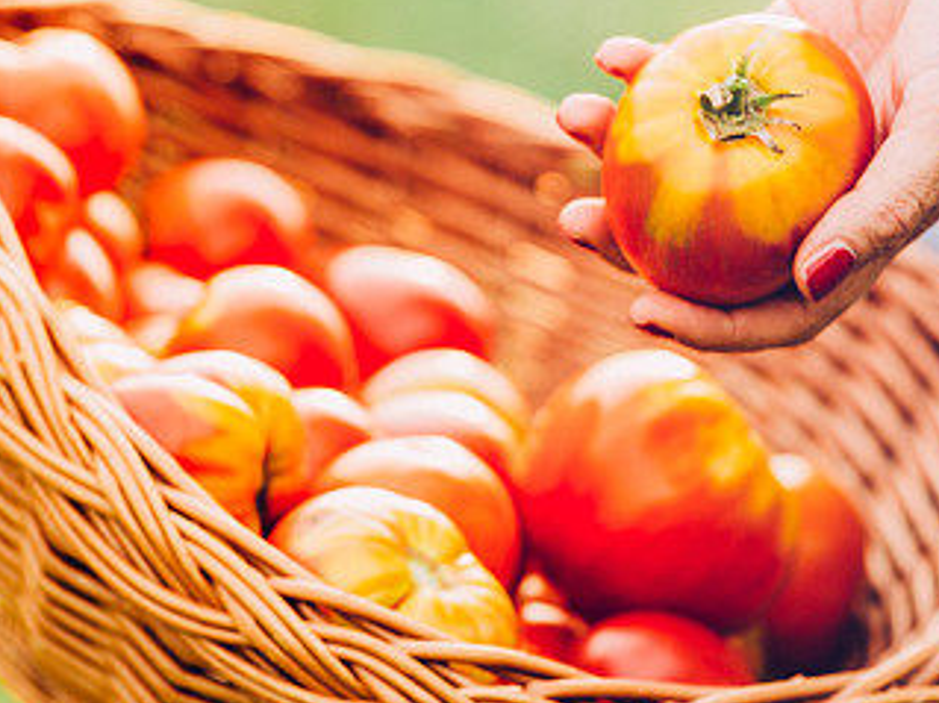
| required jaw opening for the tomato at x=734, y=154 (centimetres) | 7.8 |
